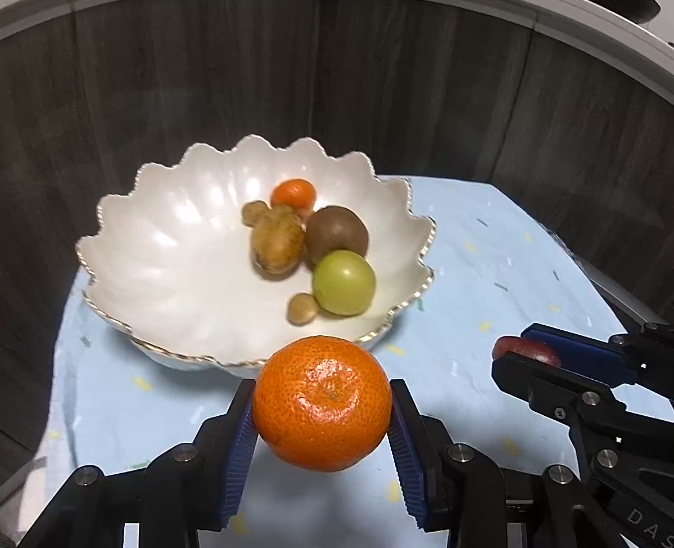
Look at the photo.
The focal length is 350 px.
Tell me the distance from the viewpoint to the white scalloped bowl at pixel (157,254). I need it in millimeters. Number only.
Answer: 287
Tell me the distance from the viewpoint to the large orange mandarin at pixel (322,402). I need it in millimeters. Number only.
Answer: 91
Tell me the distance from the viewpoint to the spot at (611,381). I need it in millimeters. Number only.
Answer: 107
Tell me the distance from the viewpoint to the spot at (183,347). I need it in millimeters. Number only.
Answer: 217
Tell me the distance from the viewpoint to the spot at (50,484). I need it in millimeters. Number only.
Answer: 137
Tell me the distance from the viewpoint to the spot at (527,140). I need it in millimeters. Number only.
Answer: 443
